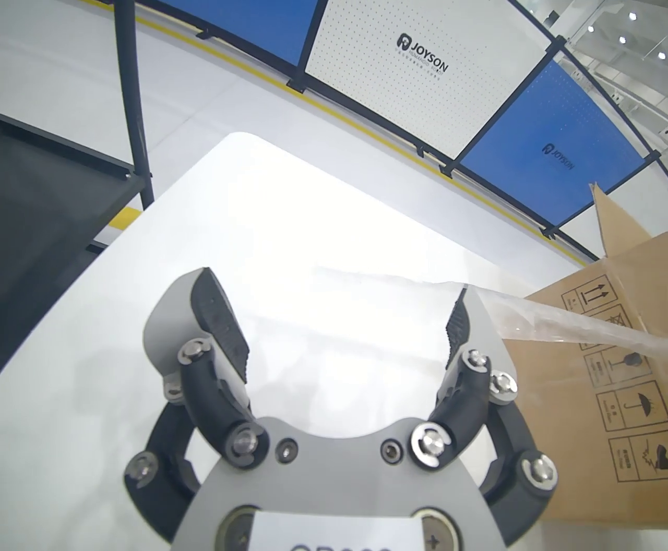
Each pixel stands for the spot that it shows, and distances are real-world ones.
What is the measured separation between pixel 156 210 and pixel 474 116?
2413 mm

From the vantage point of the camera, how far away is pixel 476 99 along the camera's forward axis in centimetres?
182.7

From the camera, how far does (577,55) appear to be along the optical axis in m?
1.598

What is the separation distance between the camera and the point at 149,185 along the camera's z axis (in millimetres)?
485

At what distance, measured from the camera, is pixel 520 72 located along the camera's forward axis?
163.6cm

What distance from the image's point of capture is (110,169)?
44.7cm

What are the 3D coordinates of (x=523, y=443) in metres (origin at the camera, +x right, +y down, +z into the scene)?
(0.053, 0.049, 0.068)

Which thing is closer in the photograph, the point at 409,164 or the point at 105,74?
the point at 105,74

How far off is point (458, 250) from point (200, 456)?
448 mm

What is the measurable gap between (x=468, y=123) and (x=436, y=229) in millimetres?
1031

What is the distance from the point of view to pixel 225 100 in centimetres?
141.0

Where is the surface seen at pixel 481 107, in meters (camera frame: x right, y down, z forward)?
(1.098, -1.308, 1.863)

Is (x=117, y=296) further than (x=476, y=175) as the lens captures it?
No

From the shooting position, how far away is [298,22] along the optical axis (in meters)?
1.567

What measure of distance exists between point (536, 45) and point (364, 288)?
235.5cm

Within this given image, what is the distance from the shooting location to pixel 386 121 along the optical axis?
2036mm

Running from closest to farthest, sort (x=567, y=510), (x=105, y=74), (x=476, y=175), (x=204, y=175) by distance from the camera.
(x=567, y=510) < (x=204, y=175) < (x=105, y=74) < (x=476, y=175)
